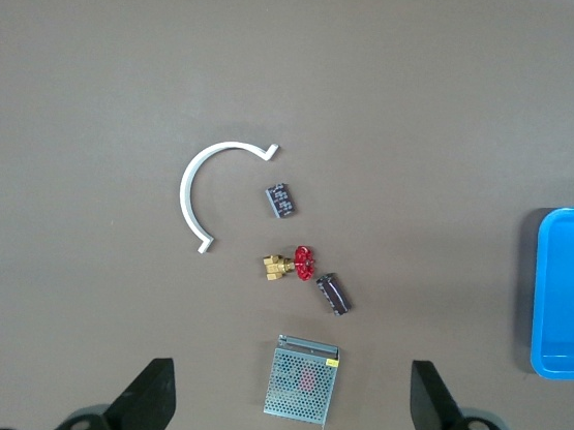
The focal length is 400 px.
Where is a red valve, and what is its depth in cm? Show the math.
Location: (304, 262)
Opposite edges: (304, 246), (304, 280)
Size in the image = 280 − 246 = 34 px
True size ≈ 5.0 cm
Distance from the camera = focal length × true size / size in the image = 400 × 5.0 / 34 = 58.8 cm
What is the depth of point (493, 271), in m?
0.62
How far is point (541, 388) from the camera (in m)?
0.64
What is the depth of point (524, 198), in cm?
60.8
